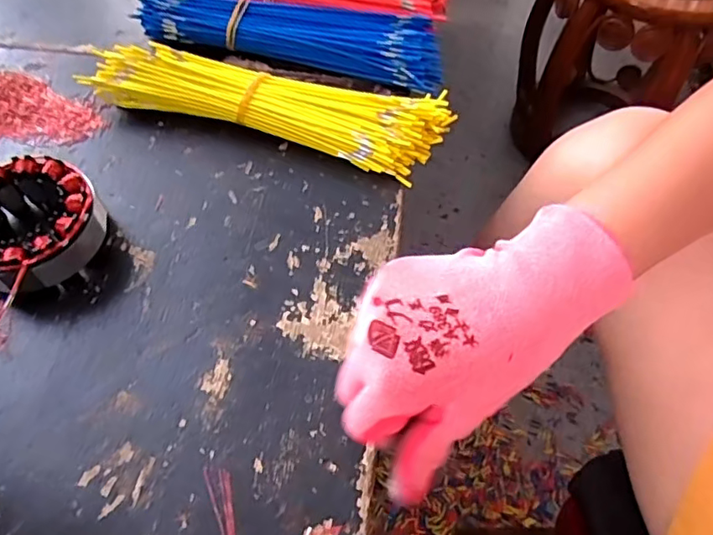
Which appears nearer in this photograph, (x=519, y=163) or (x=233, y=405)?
(x=233, y=405)

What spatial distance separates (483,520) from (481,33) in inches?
43.57

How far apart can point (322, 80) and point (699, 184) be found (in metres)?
0.30

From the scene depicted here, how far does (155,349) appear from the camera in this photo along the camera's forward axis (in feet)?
1.08

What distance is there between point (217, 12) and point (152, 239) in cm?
20.7

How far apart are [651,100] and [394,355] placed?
95.1cm

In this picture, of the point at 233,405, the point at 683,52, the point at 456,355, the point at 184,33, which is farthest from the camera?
the point at 683,52

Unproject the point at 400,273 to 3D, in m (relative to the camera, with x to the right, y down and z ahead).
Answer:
(0.020, 0.003, 0.260)

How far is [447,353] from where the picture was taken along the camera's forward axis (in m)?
0.23

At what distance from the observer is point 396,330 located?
0.24 m

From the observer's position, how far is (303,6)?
48.3 centimetres

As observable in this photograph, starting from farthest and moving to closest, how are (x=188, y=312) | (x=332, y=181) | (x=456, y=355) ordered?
(x=332, y=181) → (x=188, y=312) → (x=456, y=355)

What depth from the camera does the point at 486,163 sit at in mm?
1195

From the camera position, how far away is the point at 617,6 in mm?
879

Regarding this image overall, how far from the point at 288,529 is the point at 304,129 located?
0.26 metres

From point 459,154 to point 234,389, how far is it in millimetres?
977

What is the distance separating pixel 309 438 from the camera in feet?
0.98

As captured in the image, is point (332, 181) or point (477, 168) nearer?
point (332, 181)

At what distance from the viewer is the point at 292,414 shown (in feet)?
1.01

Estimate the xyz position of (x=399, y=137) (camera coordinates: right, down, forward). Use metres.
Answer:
(0.031, -0.092, 0.402)

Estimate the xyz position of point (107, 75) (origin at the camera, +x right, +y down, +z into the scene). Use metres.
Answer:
(-0.186, -0.143, 0.424)

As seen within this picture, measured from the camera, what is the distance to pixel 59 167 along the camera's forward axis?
363 mm

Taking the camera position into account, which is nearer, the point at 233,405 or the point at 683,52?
the point at 233,405
